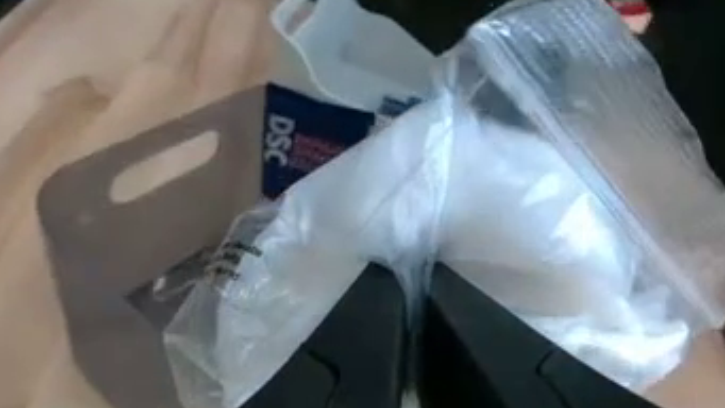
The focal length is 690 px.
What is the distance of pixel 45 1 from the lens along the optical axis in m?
0.474

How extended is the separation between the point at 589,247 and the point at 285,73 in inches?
10.85

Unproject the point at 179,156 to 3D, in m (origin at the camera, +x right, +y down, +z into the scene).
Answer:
(-0.083, -0.022, 0.313)

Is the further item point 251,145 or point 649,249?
point 251,145

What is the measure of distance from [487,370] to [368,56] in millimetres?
431

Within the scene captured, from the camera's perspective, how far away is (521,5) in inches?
4.40

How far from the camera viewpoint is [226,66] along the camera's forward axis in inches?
18.40

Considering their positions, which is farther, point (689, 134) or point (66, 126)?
point (66, 126)

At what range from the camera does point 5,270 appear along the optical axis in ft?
1.003

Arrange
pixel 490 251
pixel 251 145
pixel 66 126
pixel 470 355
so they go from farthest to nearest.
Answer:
pixel 66 126 → pixel 251 145 → pixel 490 251 → pixel 470 355

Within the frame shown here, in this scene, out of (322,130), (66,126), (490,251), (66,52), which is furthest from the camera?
(66,52)

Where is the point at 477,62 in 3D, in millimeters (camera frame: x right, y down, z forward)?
(18, -23, 111)

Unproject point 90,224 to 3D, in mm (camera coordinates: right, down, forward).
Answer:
(-106, 8, 268)

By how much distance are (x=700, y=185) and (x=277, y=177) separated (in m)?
0.200

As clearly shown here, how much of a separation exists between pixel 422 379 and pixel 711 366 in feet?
1.075

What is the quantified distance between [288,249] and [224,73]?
1.216 ft

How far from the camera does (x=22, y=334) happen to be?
28.5 centimetres

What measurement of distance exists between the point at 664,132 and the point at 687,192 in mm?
11

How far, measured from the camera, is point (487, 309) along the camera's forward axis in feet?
0.291

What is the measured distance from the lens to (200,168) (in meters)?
0.306

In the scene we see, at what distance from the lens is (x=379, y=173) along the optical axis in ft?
0.344

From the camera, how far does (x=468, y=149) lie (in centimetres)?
10.7

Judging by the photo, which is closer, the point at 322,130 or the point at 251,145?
the point at 322,130
